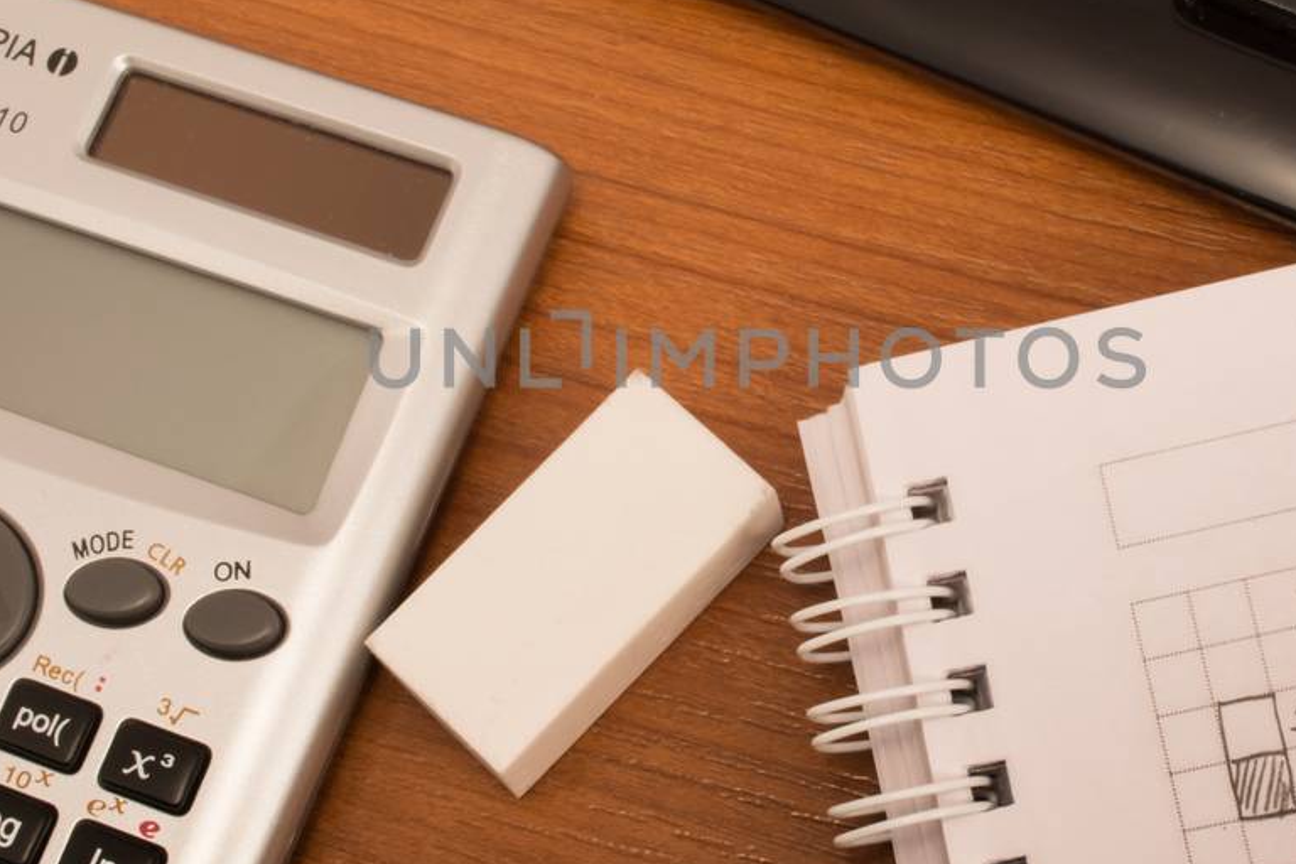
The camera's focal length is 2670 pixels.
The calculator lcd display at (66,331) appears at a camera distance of 10.5 inches.
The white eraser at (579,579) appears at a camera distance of 10.2 inches.
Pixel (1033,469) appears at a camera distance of 9.8 inches.
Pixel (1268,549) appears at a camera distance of 9.7 inches.
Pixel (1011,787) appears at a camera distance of 9.6 inches.
